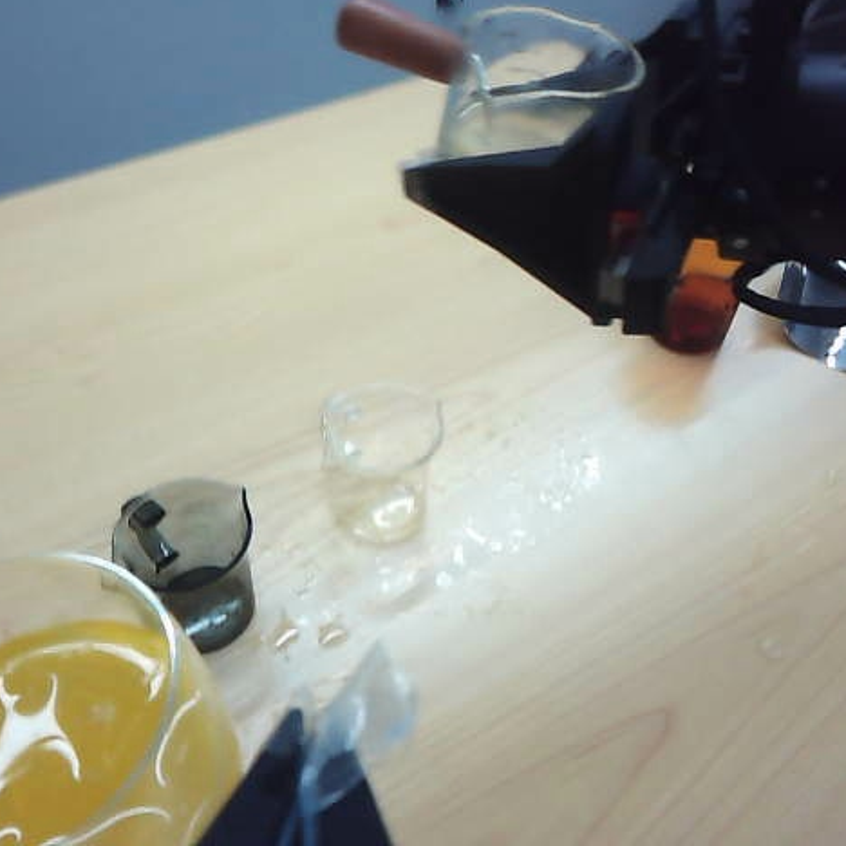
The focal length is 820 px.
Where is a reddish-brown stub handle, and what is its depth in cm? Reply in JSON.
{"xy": [378, 31], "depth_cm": 27.8}
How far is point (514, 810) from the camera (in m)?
0.337
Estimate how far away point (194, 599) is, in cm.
36.2
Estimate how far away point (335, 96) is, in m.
2.083
